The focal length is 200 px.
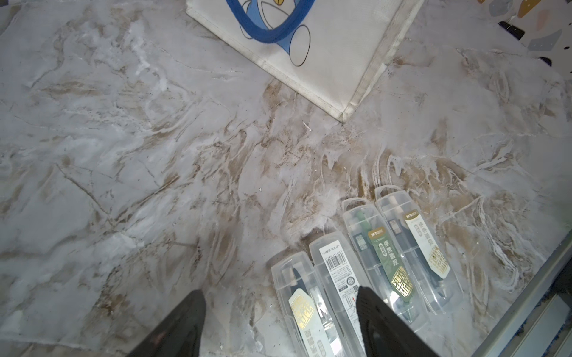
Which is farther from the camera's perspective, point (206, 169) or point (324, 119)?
point (324, 119)

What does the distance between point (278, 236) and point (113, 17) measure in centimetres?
40.7

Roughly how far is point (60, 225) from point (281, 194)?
23.7 centimetres

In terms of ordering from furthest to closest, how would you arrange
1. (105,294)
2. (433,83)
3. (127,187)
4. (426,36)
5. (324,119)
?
(426,36) → (433,83) → (324,119) → (127,187) → (105,294)

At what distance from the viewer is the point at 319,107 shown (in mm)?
294

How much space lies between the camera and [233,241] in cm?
22.3

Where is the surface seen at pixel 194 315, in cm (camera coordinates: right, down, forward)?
(-3.6, 5.0, 8.2)

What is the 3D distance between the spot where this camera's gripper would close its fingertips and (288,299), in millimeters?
128

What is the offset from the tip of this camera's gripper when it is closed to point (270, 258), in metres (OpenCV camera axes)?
(-0.014, 0.024, 0.125)

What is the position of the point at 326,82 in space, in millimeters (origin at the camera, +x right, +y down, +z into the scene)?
(59, -129, 267)

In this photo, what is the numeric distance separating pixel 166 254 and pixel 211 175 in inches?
3.67

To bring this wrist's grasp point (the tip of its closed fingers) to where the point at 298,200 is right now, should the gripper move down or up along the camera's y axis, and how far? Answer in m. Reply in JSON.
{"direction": "up", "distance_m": 0.033}

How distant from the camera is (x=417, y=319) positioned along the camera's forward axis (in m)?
0.204

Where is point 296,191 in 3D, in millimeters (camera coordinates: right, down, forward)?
(17, 7, 249)

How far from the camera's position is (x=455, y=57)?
360 millimetres

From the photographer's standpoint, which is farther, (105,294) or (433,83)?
(433,83)

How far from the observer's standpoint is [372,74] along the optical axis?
22.6 cm

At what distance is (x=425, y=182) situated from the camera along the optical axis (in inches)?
10.65

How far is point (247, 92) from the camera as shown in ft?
0.955

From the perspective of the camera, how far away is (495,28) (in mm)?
399

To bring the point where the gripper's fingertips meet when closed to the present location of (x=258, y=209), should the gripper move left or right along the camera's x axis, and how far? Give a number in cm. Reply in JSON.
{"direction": "left", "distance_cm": 2.9}

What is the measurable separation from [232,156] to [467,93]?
1.292ft

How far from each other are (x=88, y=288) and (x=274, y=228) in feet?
0.622

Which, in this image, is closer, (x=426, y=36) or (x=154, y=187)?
(x=154, y=187)

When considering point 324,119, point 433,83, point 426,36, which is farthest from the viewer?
point 426,36

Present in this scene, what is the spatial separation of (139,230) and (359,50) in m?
0.299

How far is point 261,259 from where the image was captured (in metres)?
0.219
